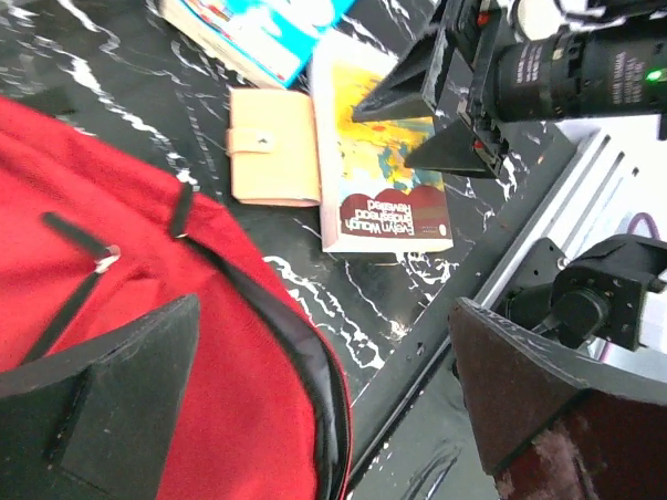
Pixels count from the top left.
depth check: pixel column 176, row 224 vs pixel column 483, row 233, which is farther
Tell me briefly.
Pixel column 483, row 233.
between pixel column 205, row 370 and pixel column 606, row 422 which is further from camera
Tell me briefly.
Pixel column 205, row 370 sits farther back.
What is the true 3D distance from pixel column 148, row 212 to pixel column 483, row 233? No need to be exact. Tell me briefly.
About 339 mm.
